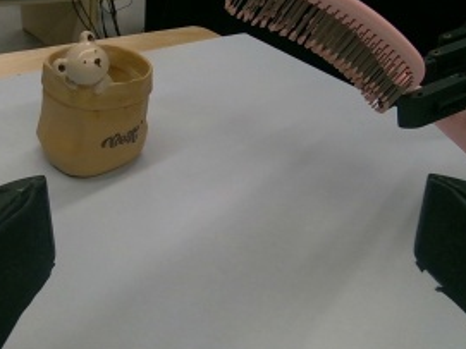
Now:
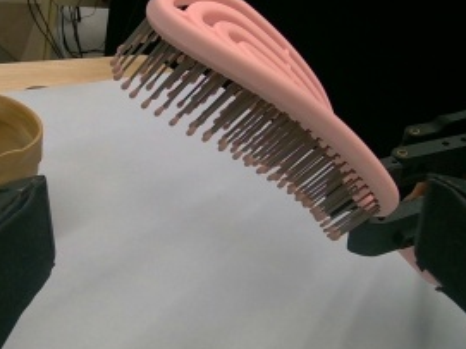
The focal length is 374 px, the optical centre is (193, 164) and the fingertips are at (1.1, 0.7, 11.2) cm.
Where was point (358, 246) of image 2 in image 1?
[406, 121]
